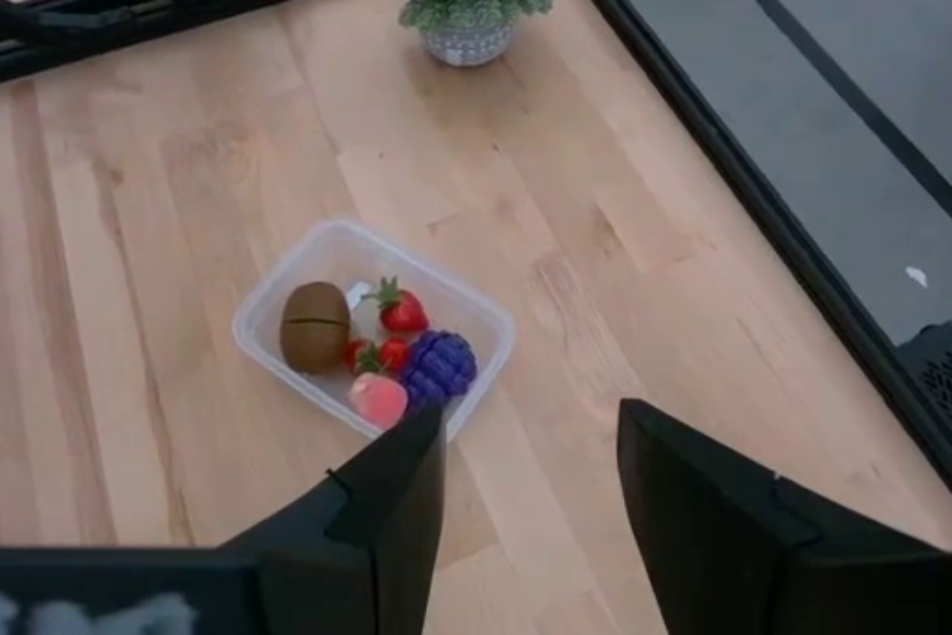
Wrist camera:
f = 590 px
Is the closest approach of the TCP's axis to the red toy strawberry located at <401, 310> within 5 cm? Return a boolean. False
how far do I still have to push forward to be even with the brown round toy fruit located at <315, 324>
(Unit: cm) 28.1 cm
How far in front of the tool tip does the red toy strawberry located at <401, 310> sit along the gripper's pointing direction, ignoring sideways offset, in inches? 12.2 in
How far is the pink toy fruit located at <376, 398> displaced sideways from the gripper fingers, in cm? Left by 7.3 cm
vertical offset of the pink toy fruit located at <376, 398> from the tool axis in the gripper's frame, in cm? Down by 12.3 cm
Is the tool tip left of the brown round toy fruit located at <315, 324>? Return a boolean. False
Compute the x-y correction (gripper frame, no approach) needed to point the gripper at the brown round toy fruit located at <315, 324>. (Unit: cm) Left by 11.8 cm; down by 8.6 cm
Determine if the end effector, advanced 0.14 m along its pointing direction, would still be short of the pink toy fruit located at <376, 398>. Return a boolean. True
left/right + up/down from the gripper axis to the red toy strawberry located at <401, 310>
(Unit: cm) Left by 6.2 cm; down by 8.6 cm
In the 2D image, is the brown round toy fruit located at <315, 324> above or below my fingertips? Above
